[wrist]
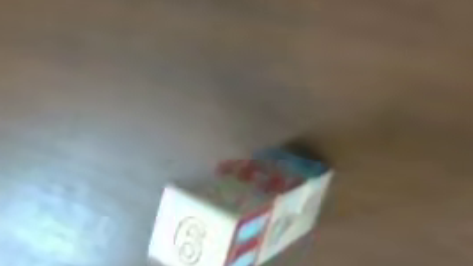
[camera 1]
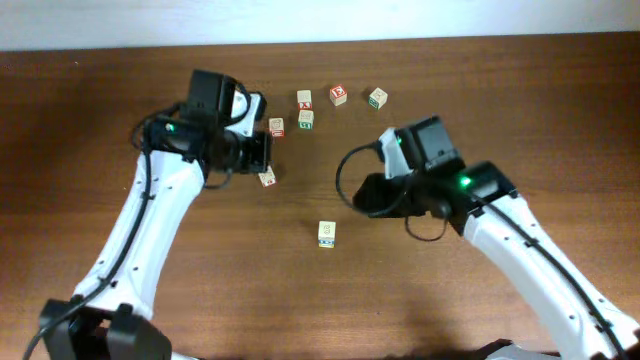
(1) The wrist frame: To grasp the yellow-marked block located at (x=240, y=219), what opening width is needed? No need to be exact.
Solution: Probably around 42 mm.
